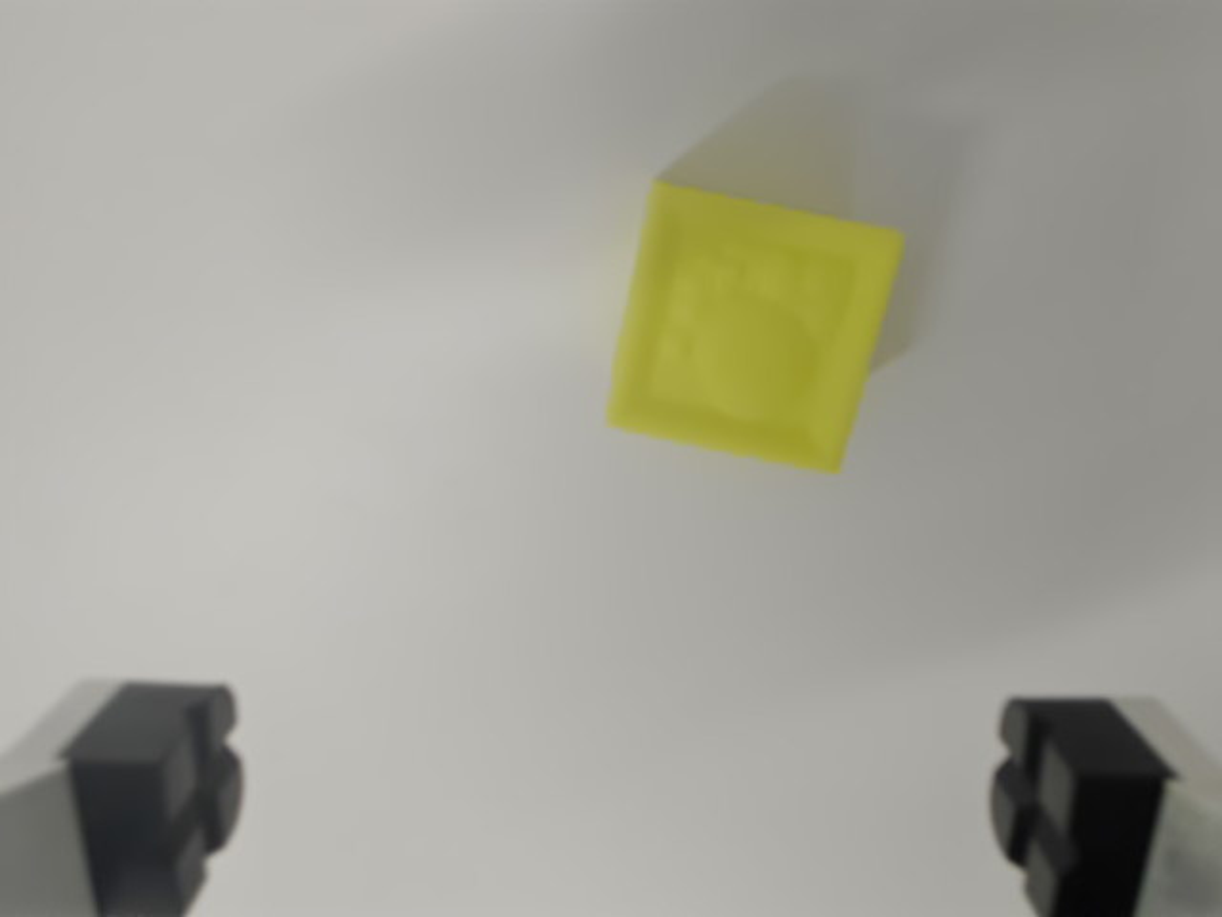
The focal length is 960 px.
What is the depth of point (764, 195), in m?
0.252
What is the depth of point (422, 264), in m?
0.256
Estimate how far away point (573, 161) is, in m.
0.249
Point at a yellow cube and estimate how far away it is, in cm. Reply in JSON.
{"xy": [757, 306], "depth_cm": 20.7}
